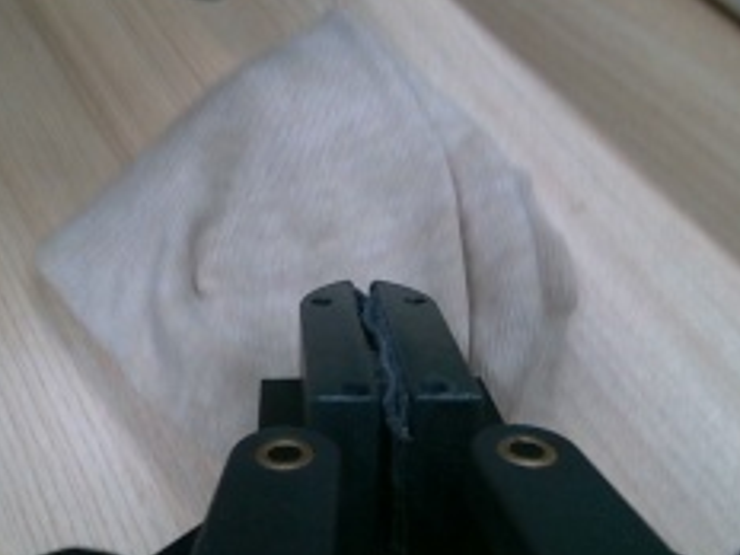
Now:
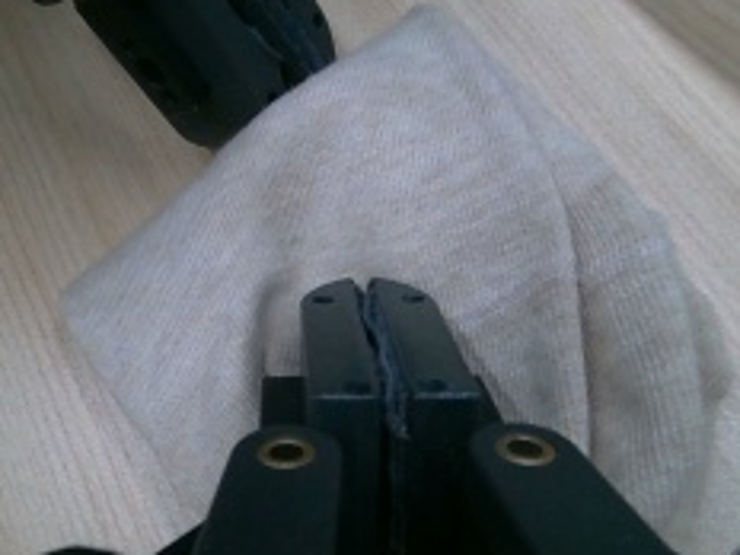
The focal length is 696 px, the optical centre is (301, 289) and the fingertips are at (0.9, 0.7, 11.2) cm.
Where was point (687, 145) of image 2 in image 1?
[497, 114]
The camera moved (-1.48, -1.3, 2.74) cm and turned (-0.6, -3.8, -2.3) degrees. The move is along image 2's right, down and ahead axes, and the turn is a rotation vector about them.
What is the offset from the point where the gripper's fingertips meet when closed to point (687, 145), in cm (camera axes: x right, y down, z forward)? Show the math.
Match in image 1: (497, 114)
Lens distortion: small
Corrected for the turn = (497, 114) rotated by (0.6, 3.8, 2.3) degrees = (556, 111)
Parallax in x = 556 − 687 = -131 px
Pixels from centre = 556 − 301 = 255 px
Depth = (focal length × move right − pixels from centre × move ahead) / parallax = (696 × (-1.48) − 255 × 2.74) / (-131) = (-1030.08 − 698.7) / (-131) = -1728.78 / (-131) = 13.2 cm
Right of the camera = (x − centre x) × depth / focal length = (687 − 301) × 13.2 / 696 = 7.3 cm
Down from the camera = (y − centre y) × depth / focal length = (145 − 289) × 13.2 / 696 = -2.7 cm
From the fingertips = (right, down, depth) − fingertips = (7.3, -2.7, 13.2) − (0.9, 0.7, 11.2) = (6.4, -3.4, 2.0) cm
Between the fingers? no
